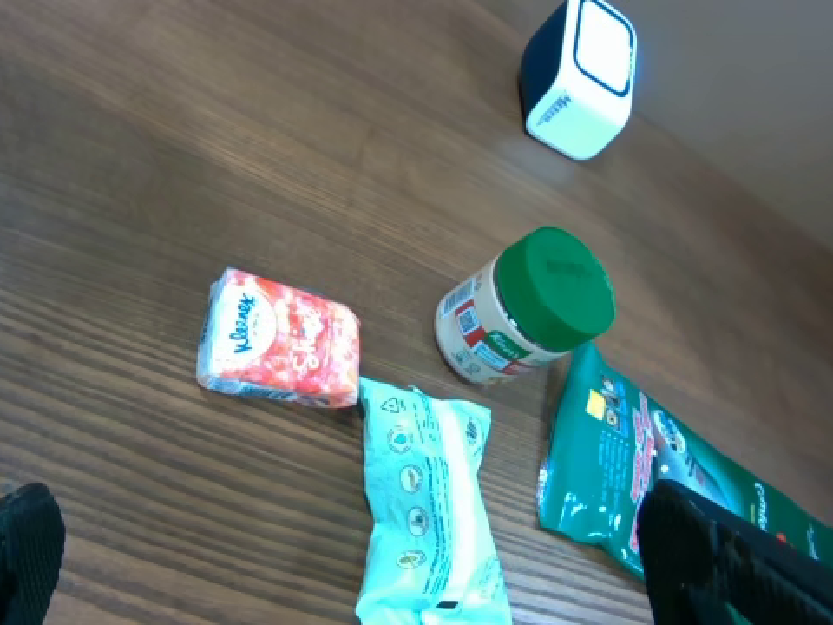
the round green-lidded jar located at (526, 304) lateral offset (inches; positive means right) = 3.5
fingertip plane to the round green-lidded jar located at (526, 304) (inches) = 7.4
